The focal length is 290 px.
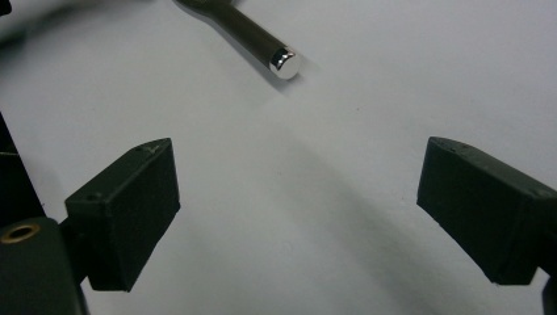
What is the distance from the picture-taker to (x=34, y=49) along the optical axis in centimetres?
30.1

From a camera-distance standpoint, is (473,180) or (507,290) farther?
(507,290)

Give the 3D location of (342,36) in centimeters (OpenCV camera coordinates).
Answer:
(4.5, -8.6, 20.2)

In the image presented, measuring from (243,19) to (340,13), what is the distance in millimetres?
72

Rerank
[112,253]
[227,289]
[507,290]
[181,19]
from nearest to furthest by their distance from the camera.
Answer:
[112,253], [507,290], [227,289], [181,19]

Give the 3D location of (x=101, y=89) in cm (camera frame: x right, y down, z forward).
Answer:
(-15.1, -5.8, 24.2)

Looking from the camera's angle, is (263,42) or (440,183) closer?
(440,183)

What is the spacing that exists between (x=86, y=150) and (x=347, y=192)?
195mm

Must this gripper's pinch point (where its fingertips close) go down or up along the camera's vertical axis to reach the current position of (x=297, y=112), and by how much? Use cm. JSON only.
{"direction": "up", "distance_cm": 3.5}

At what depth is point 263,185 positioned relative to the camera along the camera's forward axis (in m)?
0.165

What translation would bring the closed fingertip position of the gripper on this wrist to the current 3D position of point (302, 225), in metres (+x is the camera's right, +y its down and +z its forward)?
(0.004, 0.029, 0.037)

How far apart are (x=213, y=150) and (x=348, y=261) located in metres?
0.105

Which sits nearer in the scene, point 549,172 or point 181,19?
point 549,172

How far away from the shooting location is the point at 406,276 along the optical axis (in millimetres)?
126

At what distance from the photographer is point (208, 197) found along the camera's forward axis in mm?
170

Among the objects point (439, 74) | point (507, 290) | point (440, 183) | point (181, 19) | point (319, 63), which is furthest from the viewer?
point (181, 19)

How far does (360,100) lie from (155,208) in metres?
0.135

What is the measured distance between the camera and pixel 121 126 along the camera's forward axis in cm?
21.6

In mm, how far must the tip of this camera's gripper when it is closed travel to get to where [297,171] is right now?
51

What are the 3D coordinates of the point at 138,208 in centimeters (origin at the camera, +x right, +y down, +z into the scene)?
(-3.6, 1.3, 7.3)

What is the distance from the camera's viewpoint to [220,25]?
227mm

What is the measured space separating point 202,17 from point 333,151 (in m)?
0.179

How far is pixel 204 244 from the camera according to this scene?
0.158 m

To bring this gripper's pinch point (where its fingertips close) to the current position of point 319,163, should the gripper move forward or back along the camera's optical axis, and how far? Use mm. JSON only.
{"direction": "forward", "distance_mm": 50}

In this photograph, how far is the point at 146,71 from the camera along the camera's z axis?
0.239 metres

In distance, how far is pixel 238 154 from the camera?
0.587 feet

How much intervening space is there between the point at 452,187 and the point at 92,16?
368mm
